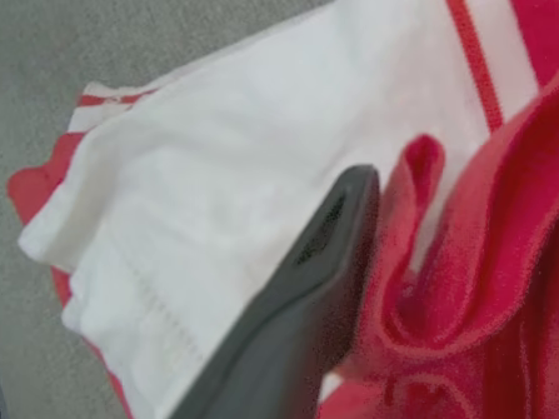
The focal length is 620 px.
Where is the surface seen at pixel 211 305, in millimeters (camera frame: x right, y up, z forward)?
(-14, -21, 149)

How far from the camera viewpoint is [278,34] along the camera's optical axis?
0.469 ft

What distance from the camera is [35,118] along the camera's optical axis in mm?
214

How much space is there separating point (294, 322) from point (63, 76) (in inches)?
5.98

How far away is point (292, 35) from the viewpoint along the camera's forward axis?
0.459ft

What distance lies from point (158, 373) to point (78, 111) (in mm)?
79

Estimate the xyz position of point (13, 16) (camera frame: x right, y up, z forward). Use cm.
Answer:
(-8.3, 6.3, 22.5)

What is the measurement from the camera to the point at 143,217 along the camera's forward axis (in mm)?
161

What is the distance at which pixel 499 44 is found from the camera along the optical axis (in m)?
0.110

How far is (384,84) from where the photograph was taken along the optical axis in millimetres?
124

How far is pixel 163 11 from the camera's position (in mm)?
191

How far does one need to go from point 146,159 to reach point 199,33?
0.044 m

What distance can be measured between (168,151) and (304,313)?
0.083 metres

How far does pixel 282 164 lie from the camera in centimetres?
14.3

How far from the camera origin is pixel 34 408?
8.06 inches

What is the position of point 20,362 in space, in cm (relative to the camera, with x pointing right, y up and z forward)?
(-7.1, -4.3, 20.9)

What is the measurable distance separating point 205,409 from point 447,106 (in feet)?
0.233

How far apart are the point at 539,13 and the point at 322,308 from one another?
68mm
